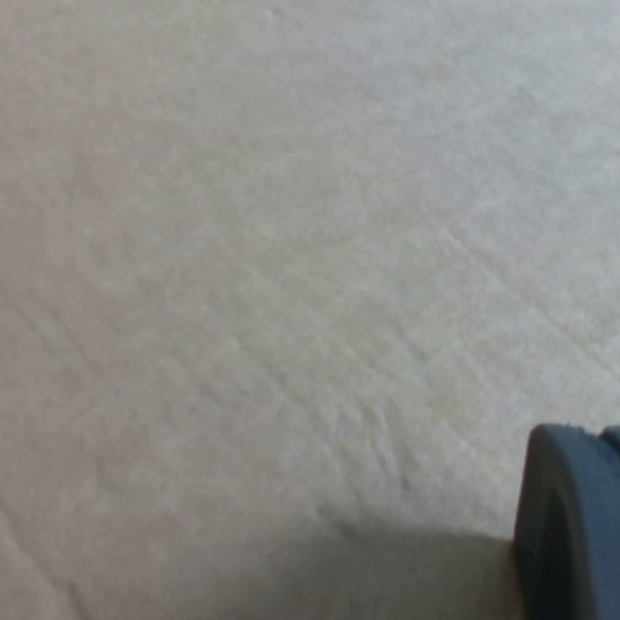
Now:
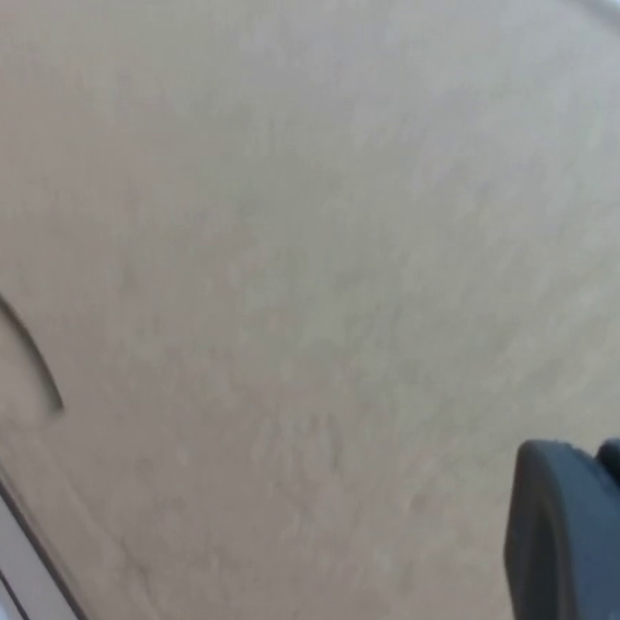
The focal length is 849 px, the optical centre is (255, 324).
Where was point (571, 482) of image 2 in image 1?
on the gripper
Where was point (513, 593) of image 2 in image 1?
on the gripper
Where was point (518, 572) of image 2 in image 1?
on the gripper
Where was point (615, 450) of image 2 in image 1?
on the gripper
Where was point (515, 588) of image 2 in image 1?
on the gripper
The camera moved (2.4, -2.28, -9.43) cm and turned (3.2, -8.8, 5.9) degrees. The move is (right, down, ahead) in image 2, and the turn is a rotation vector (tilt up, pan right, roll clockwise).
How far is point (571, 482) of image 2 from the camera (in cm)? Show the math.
Same point in image 1: it moves with the camera, so can't triangulate
Depth by eye ≈ 10.2 cm
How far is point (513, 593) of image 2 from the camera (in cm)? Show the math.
Same point in image 1: it moves with the camera, so can't triangulate
Depth by eye ≈ 11.5 cm
